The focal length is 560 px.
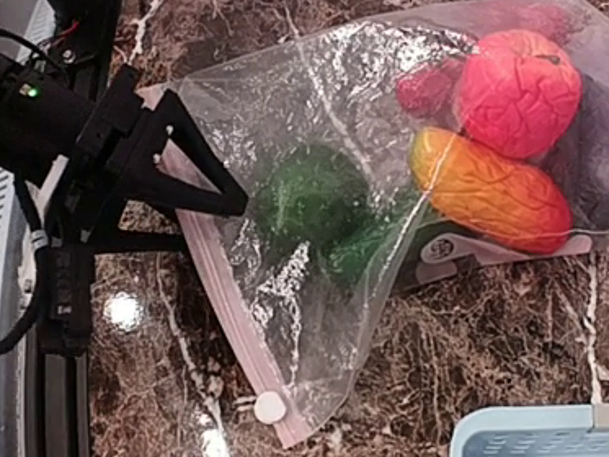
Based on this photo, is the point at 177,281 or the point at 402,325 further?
the point at 177,281

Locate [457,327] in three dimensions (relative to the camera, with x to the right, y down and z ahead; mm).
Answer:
(94, 61, 331)

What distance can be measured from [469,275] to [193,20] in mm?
368

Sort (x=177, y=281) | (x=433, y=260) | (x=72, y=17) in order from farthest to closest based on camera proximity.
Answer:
(x=72, y=17) → (x=177, y=281) → (x=433, y=260)

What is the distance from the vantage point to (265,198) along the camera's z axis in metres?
0.338

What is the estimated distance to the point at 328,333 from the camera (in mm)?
320

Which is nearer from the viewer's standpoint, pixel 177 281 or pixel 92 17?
pixel 177 281

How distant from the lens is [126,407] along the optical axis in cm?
35.2

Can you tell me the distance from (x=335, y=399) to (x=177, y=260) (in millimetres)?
155

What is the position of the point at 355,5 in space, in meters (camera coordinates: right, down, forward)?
(0.043, -0.205, 0.486)

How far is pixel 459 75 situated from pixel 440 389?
18.1 cm

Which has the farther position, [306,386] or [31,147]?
[306,386]

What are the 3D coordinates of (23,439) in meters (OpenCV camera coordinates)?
(-0.209, 0.149, 0.355)

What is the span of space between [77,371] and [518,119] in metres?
0.333

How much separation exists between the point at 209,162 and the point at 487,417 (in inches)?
7.86

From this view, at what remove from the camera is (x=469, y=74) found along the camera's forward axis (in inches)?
10.99

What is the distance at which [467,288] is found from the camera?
34.1 centimetres

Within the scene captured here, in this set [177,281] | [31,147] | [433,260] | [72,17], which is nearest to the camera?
[31,147]

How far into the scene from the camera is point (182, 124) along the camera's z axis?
0.308 metres

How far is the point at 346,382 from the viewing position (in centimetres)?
32.0

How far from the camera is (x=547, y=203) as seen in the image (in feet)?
0.948

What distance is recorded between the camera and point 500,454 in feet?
0.895

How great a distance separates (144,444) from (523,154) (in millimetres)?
292
